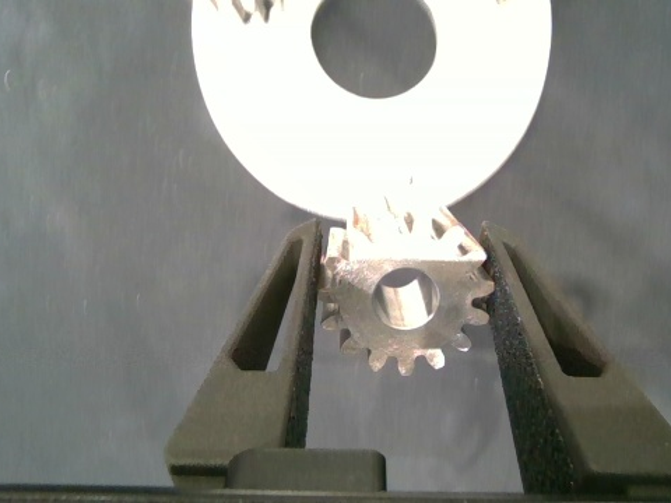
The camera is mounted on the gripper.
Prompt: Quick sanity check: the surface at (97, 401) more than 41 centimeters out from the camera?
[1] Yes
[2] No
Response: 2

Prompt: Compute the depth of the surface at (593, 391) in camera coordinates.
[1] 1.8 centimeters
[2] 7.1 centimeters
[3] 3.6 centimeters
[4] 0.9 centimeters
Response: 2

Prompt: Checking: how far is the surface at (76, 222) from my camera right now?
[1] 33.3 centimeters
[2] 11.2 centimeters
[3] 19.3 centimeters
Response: 3

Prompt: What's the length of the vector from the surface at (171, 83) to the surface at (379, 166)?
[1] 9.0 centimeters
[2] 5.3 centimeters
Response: 1

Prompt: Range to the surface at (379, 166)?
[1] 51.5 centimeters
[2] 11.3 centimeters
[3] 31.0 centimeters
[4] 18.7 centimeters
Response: 4

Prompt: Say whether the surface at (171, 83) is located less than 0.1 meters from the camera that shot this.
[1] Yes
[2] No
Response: 2

